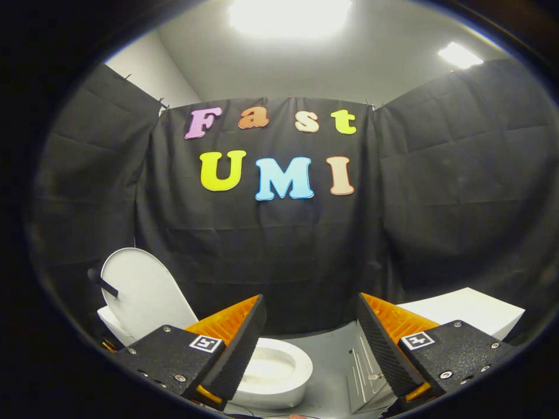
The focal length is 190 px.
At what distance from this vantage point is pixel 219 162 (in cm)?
129.6

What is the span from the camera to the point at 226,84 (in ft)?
8.072

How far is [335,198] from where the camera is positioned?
3.932 ft

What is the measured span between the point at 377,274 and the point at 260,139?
1.363 m

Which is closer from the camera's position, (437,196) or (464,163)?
(464,163)

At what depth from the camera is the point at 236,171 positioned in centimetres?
127.1

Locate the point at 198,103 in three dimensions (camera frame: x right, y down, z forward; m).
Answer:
(-0.846, -1.168, 1.457)

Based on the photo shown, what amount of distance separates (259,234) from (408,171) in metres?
0.996

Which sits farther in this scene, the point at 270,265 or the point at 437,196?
the point at 270,265

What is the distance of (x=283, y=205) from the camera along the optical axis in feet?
3.923

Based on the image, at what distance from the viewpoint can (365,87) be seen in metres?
2.041

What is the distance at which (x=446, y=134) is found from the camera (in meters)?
0.624

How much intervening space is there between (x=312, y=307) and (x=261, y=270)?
44.5cm

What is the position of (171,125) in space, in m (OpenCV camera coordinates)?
(-0.999, -0.840, 1.342)

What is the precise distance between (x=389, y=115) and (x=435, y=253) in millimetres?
1152

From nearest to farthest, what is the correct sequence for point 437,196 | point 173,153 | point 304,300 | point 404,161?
point 437,196 → point 404,161 → point 304,300 → point 173,153

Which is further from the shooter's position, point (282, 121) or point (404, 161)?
point (282, 121)

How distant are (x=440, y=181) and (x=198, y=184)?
4.790ft

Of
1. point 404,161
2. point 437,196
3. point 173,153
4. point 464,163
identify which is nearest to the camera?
point 464,163

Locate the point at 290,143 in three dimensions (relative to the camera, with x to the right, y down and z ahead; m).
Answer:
(0.062, -0.546, 1.303)

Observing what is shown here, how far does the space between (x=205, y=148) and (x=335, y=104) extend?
45.97 inches

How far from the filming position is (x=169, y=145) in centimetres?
130.8

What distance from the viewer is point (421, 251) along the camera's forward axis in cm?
72.9
